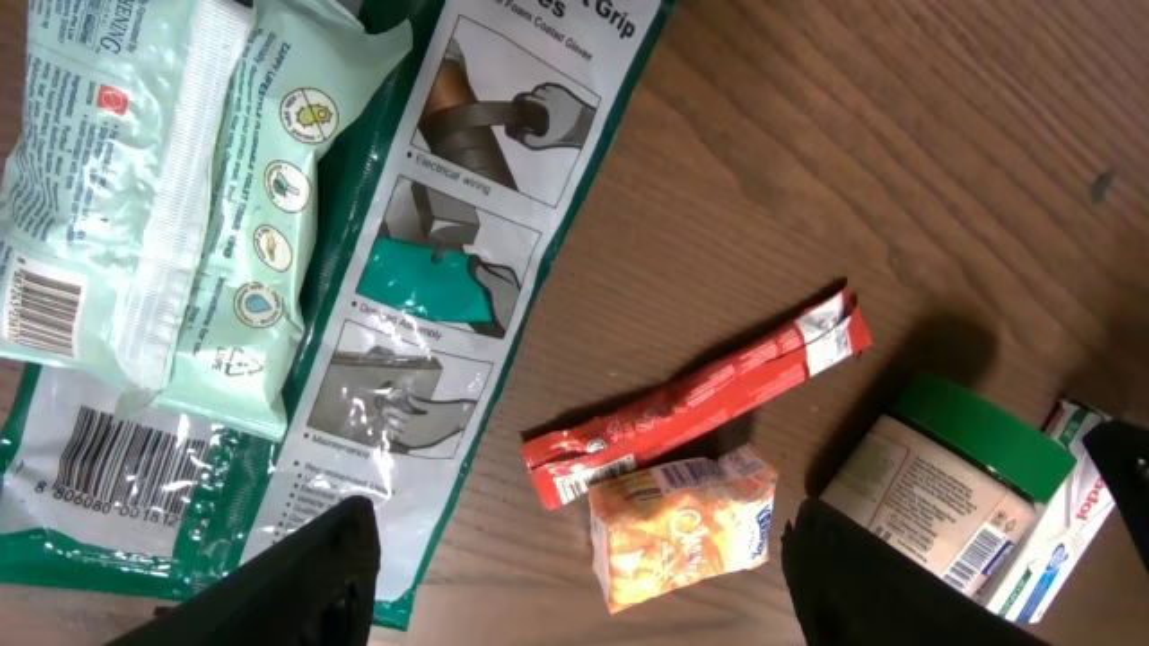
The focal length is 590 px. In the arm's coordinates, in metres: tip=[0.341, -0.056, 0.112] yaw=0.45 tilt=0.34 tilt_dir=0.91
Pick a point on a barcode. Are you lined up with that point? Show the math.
Barcode: at (130, 463)
Going straight down, the gripper lands at: (478, 333)
Offset right in the picture ≈ -0.107 m
Offset up in the picture ≈ -0.035 m
Picture right, in the arm's axes = (cos(yaw), sin(yaw)) = (cos(0.45), sin(0.45)) = (0.900, 0.435)
Picture up, in the arm's axes = (-sin(yaw), cos(yaw)) = (-0.435, 0.900)
Move = offset right × picture right + offset up × picture up = -0.107 × (0.900, 0.435) + (-0.035) × (-0.435, 0.900) = (-0.081, -0.078) m
New position = tip + move = (0.341, -0.056) + (-0.081, -0.078) = (0.260, -0.134) m
Length of the move = √((-0.081)² + (-0.078)²) = 0.112 m
Lined up (within 0.02 m)? 0.112 ≥ 0.02, so no
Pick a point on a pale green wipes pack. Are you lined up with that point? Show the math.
Pale green wipes pack: at (313, 69)
Going straight down, the gripper lands at: (478, 333)
Offset right in the picture ≈ -0.039 m
Offset up in the picture ≈ 0.076 m
Picture right, in the arm's axes = (cos(yaw), sin(yaw)) = (cos(0.45), sin(0.45)) = (0.900, 0.435)
Picture up, in the arm's axes = (-sin(yaw), cos(yaw)) = (-0.435, 0.900)
Move = offset right × picture right + offset up × picture up = -0.039 × (0.900, 0.435) + 0.076 × (-0.435, 0.900) = (-0.068, 0.051) m
New position = tip + move = (0.341, -0.056) + (-0.068, 0.051) = (0.273, -0.005) m
Length of the move = √((-0.068)² + 0.051²) = 0.085 m
Lined up (within 0.02 m)? 0.085 ≥ 0.02, so no
